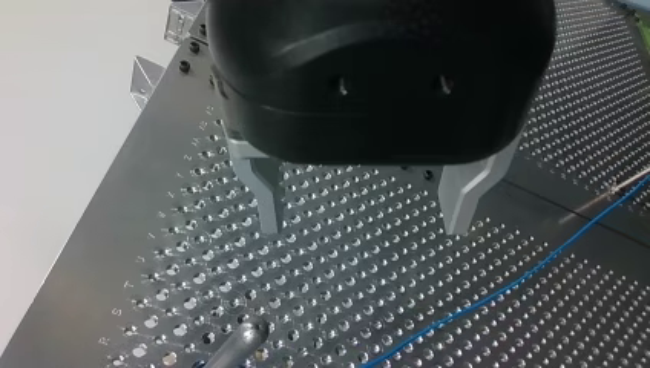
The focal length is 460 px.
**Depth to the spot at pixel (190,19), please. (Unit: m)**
0.502 metres

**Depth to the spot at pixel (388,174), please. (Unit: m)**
0.485 metres

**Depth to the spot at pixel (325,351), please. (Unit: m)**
0.359 metres

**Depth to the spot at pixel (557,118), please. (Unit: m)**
0.688 metres

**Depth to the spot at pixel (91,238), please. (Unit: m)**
0.330 metres

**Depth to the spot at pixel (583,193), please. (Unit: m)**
0.616 metres

